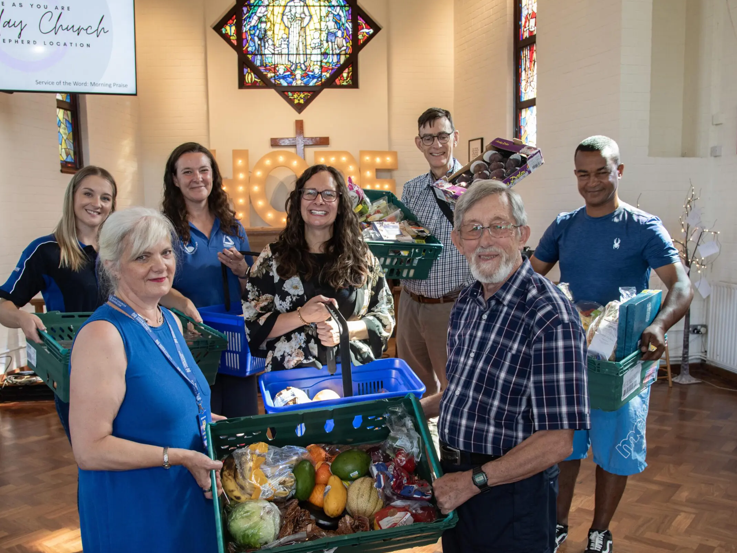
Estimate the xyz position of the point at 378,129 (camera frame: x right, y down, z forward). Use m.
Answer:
(0.15, -2.29, 9.06)

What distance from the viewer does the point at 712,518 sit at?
3.14m

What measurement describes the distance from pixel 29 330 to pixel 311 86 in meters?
7.70

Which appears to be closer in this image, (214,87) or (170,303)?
(170,303)

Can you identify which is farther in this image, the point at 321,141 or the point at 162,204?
the point at 321,141

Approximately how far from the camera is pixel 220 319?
93.9 inches

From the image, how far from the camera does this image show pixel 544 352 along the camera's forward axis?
1400mm

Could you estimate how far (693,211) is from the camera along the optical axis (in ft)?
18.6

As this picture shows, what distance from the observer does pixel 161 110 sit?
870cm

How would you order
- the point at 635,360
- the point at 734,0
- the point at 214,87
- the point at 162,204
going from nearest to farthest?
the point at 635,360
the point at 162,204
the point at 734,0
the point at 214,87

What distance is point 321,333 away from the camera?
203 centimetres

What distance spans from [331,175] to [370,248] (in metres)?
0.37

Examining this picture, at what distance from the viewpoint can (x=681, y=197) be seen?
597 centimetres

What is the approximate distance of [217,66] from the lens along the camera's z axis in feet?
28.6

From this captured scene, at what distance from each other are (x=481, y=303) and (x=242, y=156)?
752 centimetres

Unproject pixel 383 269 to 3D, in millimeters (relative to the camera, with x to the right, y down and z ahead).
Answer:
(67, -32, 2565)

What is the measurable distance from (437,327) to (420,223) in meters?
0.68

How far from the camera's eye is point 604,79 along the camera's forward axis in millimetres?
5932

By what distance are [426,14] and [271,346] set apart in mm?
8171

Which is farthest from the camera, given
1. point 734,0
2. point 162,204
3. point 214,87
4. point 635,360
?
point 214,87

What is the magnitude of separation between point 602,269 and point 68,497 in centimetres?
324

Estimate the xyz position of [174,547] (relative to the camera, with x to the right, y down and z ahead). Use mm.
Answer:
(-518, 721, 1533)

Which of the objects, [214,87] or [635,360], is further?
[214,87]
